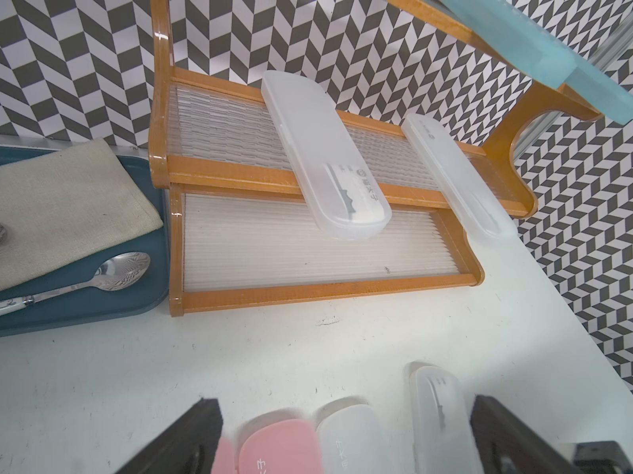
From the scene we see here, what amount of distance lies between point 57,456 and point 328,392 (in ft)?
0.779

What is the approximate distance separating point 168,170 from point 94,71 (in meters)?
0.259

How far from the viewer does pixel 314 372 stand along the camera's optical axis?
310 mm

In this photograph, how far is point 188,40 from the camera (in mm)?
353

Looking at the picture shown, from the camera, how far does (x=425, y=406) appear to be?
0.324 meters

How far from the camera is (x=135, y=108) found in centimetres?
39.4

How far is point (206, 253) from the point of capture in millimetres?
345

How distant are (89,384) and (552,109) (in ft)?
2.065

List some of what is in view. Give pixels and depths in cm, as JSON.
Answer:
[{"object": "shelf", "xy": [324, 289], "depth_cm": 35.3}, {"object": "dark blue tray", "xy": [54, 312], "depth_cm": 26.6}]

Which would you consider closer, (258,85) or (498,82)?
(258,85)

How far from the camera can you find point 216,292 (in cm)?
30.5

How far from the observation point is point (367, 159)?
0.330m

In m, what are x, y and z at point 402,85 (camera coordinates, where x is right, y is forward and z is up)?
(0.158, 0.488, 0.255)

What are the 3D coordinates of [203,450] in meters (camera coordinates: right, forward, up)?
(-0.036, 0.084, -0.064)

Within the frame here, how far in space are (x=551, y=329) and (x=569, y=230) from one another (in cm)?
27.5

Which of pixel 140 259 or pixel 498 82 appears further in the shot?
pixel 498 82

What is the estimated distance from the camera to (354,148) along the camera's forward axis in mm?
277

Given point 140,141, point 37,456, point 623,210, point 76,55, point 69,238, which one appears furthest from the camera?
point 623,210
